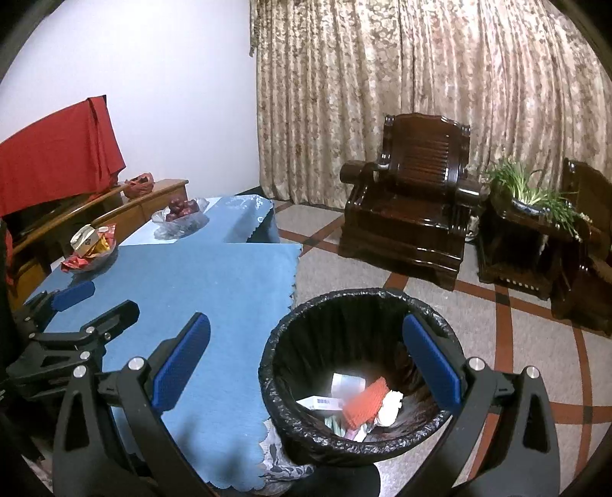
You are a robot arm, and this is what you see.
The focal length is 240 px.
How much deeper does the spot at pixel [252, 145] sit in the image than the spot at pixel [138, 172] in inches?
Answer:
about 39.6 inches
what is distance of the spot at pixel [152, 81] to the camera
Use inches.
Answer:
about 51.1 inches
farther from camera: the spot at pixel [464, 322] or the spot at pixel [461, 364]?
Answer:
the spot at pixel [464, 322]
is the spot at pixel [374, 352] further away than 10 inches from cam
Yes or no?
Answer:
yes
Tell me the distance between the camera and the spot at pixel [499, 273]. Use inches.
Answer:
about 44.3 inches
